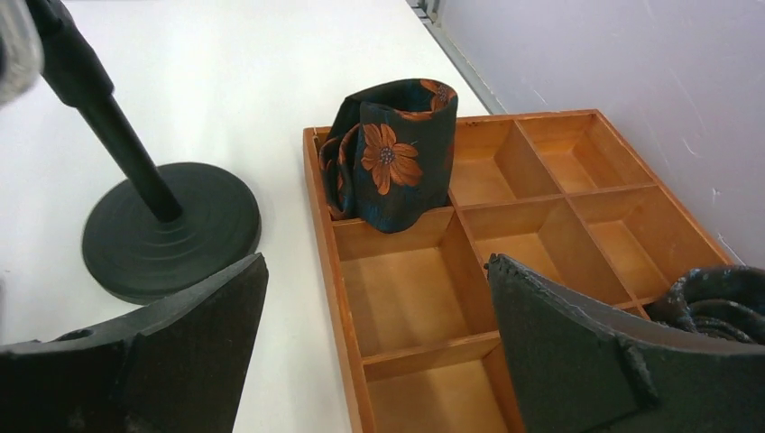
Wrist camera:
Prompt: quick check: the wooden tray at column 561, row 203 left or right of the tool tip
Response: right

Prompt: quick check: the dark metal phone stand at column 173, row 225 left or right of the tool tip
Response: left

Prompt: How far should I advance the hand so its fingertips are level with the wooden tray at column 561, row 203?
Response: around 100 mm

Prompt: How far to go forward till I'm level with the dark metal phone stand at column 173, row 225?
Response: around 76 mm

